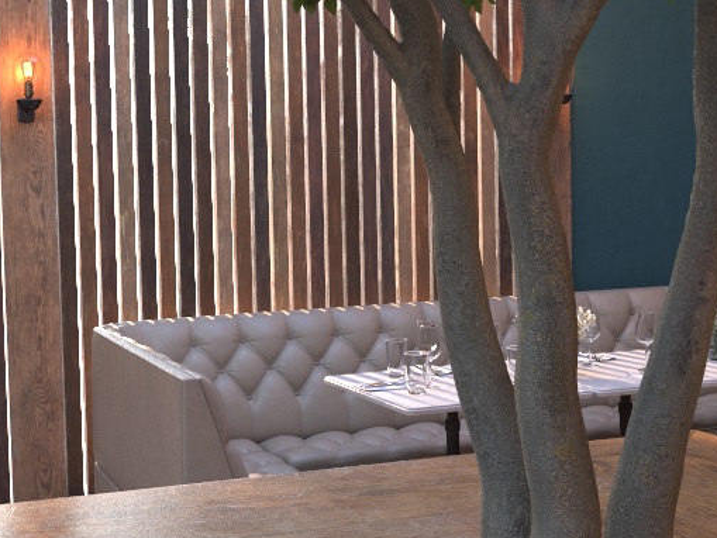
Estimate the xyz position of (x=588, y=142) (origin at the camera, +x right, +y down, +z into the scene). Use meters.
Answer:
(1.22, -0.68, 6.84)

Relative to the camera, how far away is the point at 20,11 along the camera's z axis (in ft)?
18.1

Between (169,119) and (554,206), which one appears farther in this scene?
(169,119)

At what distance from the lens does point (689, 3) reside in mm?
7041

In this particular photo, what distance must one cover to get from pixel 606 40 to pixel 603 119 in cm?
42

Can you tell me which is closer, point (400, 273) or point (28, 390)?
point (28, 390)

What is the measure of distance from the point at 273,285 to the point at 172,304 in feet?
1.74

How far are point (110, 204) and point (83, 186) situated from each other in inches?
6.0

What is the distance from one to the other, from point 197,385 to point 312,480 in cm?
198

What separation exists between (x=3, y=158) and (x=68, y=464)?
146 centimetres

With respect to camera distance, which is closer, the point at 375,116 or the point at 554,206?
the point at 554,206

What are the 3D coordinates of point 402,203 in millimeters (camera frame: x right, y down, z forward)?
(217, -333, 6371)

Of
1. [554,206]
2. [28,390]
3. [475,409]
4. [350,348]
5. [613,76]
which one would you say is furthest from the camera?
[613,76]

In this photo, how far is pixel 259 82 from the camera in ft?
19.7

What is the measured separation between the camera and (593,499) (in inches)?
54.6

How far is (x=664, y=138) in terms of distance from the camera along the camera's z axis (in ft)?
23.1

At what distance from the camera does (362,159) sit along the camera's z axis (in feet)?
20.6

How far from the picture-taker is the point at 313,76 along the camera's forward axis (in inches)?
241

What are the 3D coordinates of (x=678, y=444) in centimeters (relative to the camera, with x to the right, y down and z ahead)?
(36, 20, 148)

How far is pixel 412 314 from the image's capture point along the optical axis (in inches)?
244

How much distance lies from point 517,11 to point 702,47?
5167 millimetres

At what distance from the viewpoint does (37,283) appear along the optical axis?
5.64m

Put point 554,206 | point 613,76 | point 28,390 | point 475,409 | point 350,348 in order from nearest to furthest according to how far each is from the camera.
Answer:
point 554,206
point 475,409
point 28,390
point 350,348
point 613,76
